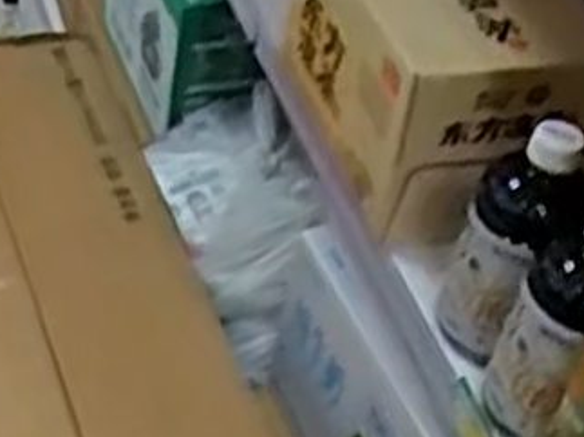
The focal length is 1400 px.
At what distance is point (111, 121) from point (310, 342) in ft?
1.045

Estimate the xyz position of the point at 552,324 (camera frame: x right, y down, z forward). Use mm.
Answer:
(151, 62, 846)

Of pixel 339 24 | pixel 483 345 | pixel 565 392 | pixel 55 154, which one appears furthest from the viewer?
pixel 55 154

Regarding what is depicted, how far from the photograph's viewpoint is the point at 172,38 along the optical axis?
1.518 metres

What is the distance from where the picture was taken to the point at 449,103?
0.952 m

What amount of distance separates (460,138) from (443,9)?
0.303ft

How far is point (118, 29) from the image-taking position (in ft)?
5.333

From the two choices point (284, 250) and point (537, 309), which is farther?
point (284, 250)

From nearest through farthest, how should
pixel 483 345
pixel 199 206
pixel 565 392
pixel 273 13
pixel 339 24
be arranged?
pixel 565 392 → pixel 483 345 → pixel 339 24 → pixel 273 13 → pixel 199 206

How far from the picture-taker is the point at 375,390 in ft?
3.714

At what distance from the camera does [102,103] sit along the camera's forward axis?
137.9 cm

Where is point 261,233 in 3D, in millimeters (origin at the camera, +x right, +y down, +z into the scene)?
(-30, 15, 1357)

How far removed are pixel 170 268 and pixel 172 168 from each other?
9.87 inches

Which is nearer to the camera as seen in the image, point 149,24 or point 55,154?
point 55,154

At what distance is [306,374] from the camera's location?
1217mm

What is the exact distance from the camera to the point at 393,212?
101.4 cm

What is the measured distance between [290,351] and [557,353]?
0.430m

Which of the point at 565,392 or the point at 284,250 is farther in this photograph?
the point at 284,250

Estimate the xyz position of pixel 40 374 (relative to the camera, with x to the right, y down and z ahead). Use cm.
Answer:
(-19.5, 12.2, 107.5)

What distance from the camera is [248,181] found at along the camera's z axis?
1448 millimetres

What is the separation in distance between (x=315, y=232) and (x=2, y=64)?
0.393 meters

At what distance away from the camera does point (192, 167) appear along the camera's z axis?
1.496 metres

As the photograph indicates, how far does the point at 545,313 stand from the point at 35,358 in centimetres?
42.5
